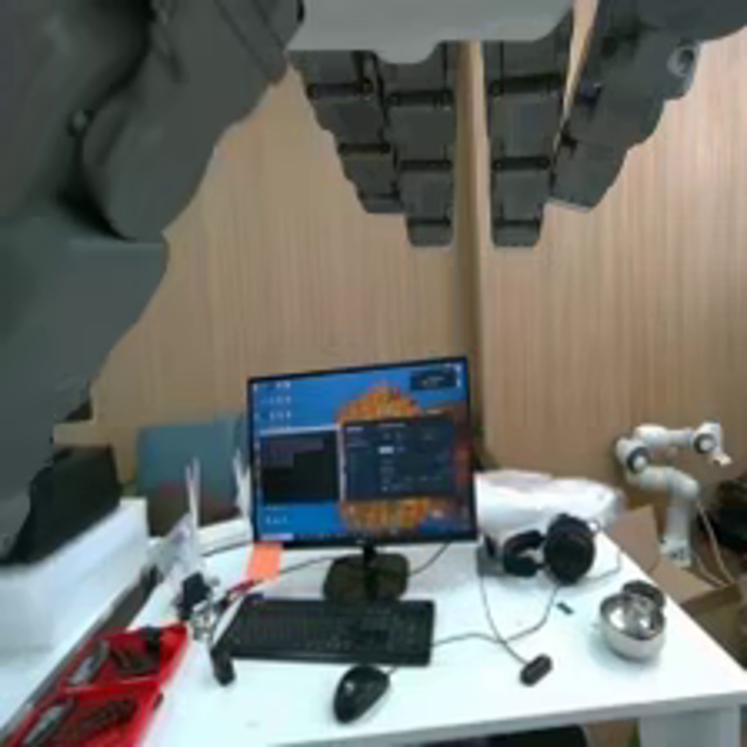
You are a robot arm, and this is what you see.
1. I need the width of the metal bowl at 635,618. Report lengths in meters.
0.107 meters.
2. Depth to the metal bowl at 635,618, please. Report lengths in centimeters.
82.1 centimeters.
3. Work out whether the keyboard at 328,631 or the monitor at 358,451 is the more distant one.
The monitor.
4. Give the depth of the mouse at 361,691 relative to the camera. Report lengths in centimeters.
76.1 centimeters.
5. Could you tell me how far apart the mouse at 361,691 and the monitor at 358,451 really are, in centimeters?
42.4 centimeters.
